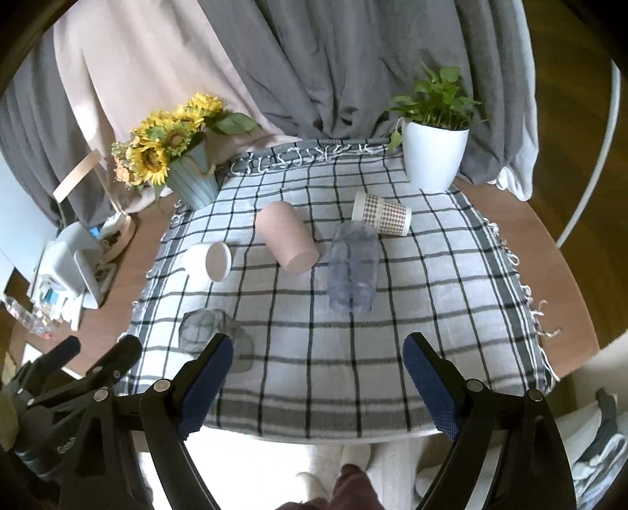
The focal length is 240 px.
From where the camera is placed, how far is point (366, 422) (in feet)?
0.79

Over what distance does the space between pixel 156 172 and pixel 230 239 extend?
219mm

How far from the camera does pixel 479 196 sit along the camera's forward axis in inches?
17.65

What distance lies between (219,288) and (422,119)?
0.48 meters

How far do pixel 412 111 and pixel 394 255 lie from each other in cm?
26.7

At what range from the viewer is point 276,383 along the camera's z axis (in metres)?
0.28

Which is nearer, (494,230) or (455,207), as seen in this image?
(494,230)

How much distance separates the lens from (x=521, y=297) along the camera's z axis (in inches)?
11.18

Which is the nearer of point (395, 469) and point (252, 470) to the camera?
point (395, 469)

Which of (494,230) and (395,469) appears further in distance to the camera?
(395,469)

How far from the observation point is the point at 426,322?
0.30m

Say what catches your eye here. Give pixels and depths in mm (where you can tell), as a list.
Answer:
- white cup (207, 261): 358 mm
- checked paper cup (382, 214): 367 mm
- pink cup (286, 237): 356 mm
- clear bluish tumbler (353, 266)

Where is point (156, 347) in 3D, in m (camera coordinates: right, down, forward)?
(-0.281, 0.136, 0.335)

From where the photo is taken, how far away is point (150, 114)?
1.183 ft

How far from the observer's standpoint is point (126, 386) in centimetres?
29.2

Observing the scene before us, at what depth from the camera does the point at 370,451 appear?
766 millimetres

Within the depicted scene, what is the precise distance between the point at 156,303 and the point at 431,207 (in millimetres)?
575

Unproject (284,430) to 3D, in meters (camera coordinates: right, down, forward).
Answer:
(-0.040, 0.197, 0.246)
